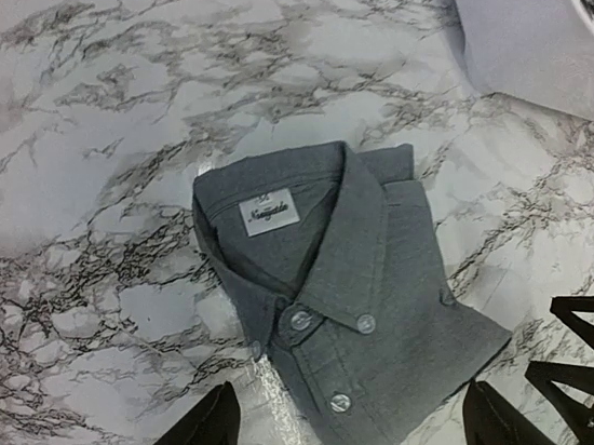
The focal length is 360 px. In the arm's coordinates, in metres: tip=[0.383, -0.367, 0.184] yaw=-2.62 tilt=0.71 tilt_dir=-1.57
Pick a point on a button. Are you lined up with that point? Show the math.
Button: pixel (339, 403)
Where the gripper would land if lowered straight down: (270, 338)
Offset right in the picture ≈ 0.040 m
Offset up in the picture ≈ -0.044 m
Picture right, in the arm's axes = (cos(yaw), sin(yaw)) = (cos(-2.62), sin(-2.62)) = (-0.867, -0.498)
Picture up, in the arm's axes = (-sin(yaw), cos(yaw)) = (0.498, -0.867)
Move = offset right × picture right + offset up × picture up = 0.040 × (-0.867, -0.498) + (-0.044) × (0.498, -0.867) = (-0.057, 0.018) m
Goal = tip + move = (0.383, -0.367) + (-0.057, 0.018) = (0.326, -0.349) m
Distance to move = √((-0.057)² + 0.018²) = 0.060 m
Lined up (within 0.02 m)? 0.060 ≥ 0.02, so no
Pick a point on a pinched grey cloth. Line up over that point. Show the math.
Pinched grey cloth: pixel (315, 236)
Where the gripper would land if lowered straight down: (270, 338)
Offset right in the picture ≈ 0.026 m
Offset up in the picture ≈ 0.062 m
Picture right, in the arm's axes = (cos(yaw), sin(yaw)) = (cos(-2.62), sin(-2.62)) = (-0.867, -0.498)
Picture up, in the arm's axes = (-sin(yaw), cos(yaw)) = (0.498, -0.867)
Move = offset right × picture right + offset up × picture up = 0.026 × (-0.867, -0.498) + 0.062 × (0.498, -0.867) = (0.008, -0.067) m
Goal = tip + move = (0.383, -0.367) + (0.008, -0.067) = (0.391, -0.434) m
Distance to move = √(0.008² + (-0.067)²) = 0.067 m
Lined up before the move (within 0.02 m)? 0.067 ≥ 0.02, so no
